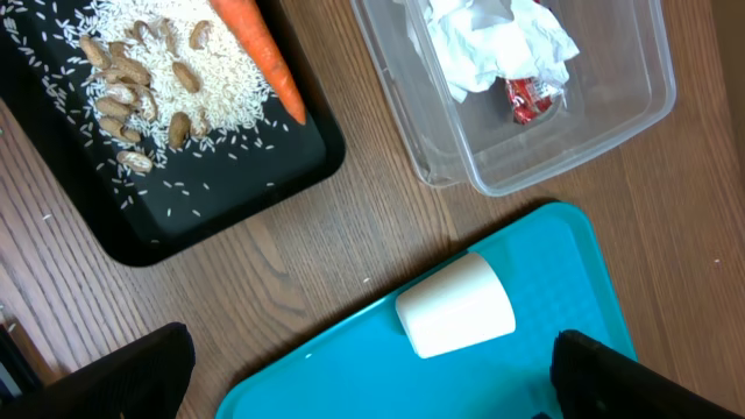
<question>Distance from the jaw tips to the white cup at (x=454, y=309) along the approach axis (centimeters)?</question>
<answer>18.0 cm.</answer>
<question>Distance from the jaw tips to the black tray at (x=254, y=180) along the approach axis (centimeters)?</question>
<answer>22.4 cm.</answer>
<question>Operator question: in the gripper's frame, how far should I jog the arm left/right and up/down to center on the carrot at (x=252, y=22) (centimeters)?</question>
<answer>Left by 8.8 cm / up by 7.5 cm.</answer>
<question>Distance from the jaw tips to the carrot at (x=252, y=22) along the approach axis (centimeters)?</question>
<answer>23.4 cm.</answer>
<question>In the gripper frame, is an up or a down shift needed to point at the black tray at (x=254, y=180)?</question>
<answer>Down.</answer>
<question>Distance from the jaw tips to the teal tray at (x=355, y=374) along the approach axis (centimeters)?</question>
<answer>18.4 cm.</answer>
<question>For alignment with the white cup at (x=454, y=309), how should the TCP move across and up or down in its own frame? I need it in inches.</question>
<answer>Right by 2.7 in / down by 5.6 in.</answer>
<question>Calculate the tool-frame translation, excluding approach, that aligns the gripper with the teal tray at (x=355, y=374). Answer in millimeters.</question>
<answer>Left by 17 mm / down by 227 mm.</answer>
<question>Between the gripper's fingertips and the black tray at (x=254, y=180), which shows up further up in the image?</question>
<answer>The black tray at (x=254, y=180).</answer>
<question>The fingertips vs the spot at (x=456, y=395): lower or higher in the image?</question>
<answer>Higher.</answer>
